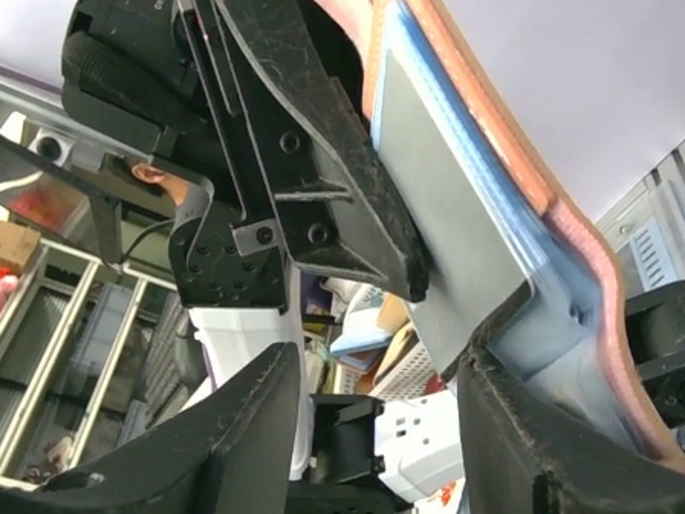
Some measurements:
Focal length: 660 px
(1) distance camera the spot at column 112, row 89
I need it in cm. No need to be exact. Format: JSON
Solution: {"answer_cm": 29}
(2) Is the spot at column 662, row 349 or the spot at column 649, row 117 the nearer one? Format: JSON
Solution: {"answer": "spot at column 662, row 349"}
(3) How far does the spot at column 112, row 89 sit from the spot at column 214, row 491? I need it in cm. No need to be exact. Format: JSON
Solution: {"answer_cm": 25}
(4) Estimate how far the spot at column 649, row 117 lies from the spot at column 662, row 349 in the physical scene. I need it in cm. No need to be exact. Format: JSON
Solution: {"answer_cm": 34}
(5) Is the spot at column 329, row 436 at a shallower depth than the spot at column 214, row 491? Format: JSON
Solution: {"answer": false}
(6) How far is it from the spot at column 564, row 340 over to the spot at column 329, row 436? I need it in cm. No need to be exact. Format: JSON
Solution: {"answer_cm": 41}
(7) depth from camera for the spot at column 410, row 265
I need it in cm. No need to be exact. Format: JSON
Solution: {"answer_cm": 15}
